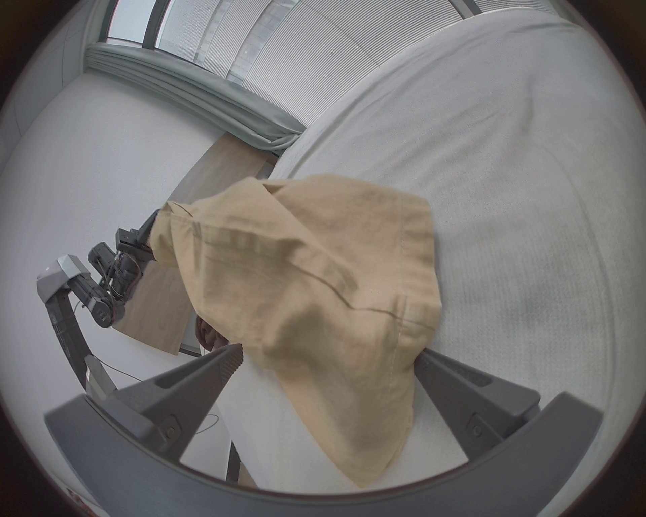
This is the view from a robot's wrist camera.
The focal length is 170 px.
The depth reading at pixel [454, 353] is 7.6cm.
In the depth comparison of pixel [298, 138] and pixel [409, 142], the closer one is pixel [409, 142].
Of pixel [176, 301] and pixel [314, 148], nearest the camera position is pixel [314, 148].
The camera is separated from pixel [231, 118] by 90.8cm.
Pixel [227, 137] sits 101.8cm from the camera.
